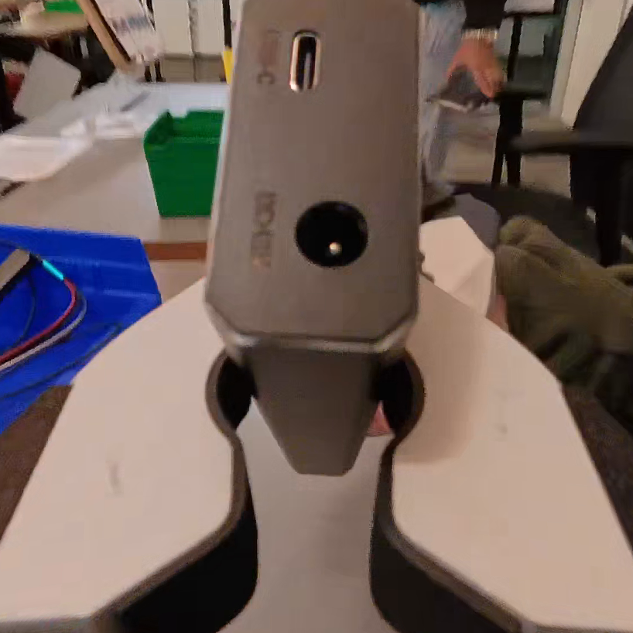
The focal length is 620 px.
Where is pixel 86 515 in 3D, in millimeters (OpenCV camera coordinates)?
(-27, 23, 72)

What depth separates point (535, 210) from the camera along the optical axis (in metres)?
1.519

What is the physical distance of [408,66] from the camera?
0.082m

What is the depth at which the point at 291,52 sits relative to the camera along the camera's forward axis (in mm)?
83

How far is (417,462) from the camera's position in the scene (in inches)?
3.15

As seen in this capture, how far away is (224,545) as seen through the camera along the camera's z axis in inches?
2.74

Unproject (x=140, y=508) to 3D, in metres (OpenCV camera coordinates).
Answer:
(-0.021, 0.023, 0.073)

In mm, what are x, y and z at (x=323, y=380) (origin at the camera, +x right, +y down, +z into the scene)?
(1, 9, 87)

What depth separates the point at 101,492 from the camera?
0.075m

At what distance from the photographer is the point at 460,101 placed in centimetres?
149.7

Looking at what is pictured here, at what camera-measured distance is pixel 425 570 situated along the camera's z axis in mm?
67

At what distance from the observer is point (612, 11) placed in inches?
162.54
